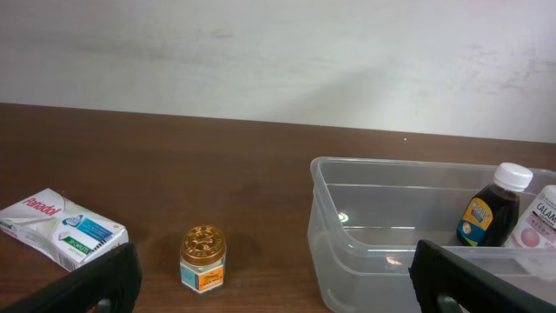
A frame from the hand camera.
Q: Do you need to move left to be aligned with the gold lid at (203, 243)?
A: yes
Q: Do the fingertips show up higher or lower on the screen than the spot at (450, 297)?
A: The fingertips are higher in the shot.
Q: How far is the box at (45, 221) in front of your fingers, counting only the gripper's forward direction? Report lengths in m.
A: Looks like 0.141 m.
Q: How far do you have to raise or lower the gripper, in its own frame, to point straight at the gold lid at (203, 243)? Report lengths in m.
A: Shift 0.104 m down.
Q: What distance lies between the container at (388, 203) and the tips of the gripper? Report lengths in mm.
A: Estimated at 288 mm.
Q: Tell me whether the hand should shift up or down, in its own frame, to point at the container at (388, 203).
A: It's down in the gripper's frame.
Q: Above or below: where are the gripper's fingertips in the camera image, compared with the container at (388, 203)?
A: In the camera image, the gripper's fingertips are below the container at (388, 203).
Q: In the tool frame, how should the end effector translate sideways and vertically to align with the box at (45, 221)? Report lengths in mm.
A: The gripper should go 223 mm to the left and 100 mm down.
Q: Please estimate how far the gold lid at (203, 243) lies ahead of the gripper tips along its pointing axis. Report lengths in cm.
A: Close to 11.6 cm.
